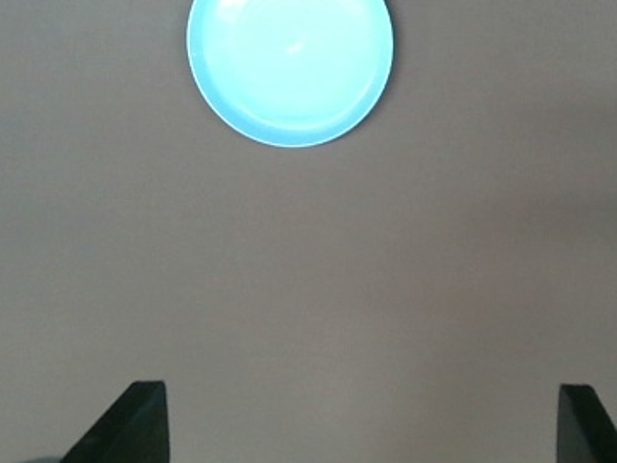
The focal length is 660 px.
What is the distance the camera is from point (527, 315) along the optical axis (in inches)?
25.27

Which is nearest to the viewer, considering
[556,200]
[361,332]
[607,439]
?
[607,439]

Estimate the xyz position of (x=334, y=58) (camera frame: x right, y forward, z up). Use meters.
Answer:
(0.024, 0.593, 0.157)

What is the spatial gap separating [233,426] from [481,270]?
0.31 meters

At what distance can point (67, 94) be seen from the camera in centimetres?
65.7

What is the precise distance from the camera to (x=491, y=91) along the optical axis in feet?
1.91

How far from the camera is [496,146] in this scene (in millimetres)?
597

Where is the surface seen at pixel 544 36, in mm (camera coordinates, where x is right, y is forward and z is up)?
(211, 560, 175)

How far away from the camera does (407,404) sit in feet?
2.28

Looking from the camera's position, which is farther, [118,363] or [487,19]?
[118,363]

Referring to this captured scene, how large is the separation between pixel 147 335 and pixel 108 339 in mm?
42

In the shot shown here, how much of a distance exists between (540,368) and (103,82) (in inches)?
20.07

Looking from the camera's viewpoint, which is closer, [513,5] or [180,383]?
[513,5]

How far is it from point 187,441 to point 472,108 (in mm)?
464

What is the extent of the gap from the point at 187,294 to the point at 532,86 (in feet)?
1.30

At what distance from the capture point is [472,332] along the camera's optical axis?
657 millimetres

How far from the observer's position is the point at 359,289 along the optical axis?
2.180 ft

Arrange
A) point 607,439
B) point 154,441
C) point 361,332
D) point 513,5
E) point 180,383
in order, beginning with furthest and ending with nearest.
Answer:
1. point 180,383
2. point 361,332
3. point 513,5
4. point 154,441
5. point 607,439

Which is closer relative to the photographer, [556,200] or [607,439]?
[607,439]

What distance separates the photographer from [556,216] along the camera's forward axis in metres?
0.61

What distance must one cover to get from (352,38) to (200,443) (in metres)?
0.46

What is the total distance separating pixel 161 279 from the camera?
699 mm

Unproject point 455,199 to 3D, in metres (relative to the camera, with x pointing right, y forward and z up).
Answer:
(0.140, 0.619, 0.031)
